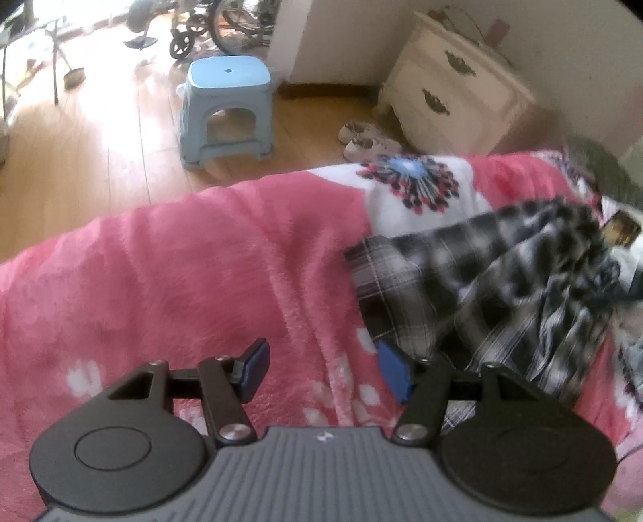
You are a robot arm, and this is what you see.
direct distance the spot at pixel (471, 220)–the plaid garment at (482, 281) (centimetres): 7.2
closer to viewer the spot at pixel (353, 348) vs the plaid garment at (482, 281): spot at pixel (353, 348)
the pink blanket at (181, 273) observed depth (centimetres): 17.3
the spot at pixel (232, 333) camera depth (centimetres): 17.2
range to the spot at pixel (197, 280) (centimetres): 17.5
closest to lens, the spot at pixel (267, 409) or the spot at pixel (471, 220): spot at pixel (267, 409)
